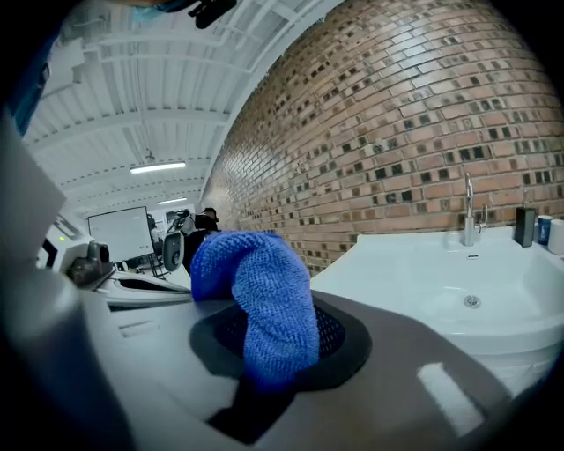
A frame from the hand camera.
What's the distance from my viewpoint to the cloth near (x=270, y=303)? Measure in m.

I'd say 0.056 m.

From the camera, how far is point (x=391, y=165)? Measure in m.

The camera is 0.473 m from point (x=391, y=165).

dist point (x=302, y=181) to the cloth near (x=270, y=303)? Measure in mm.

The distance is about 917 mm.

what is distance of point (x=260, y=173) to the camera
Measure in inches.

Approximately 50.9 in.

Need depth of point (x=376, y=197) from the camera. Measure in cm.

Estimated at 55.9 cm.

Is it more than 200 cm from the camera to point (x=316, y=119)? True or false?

False

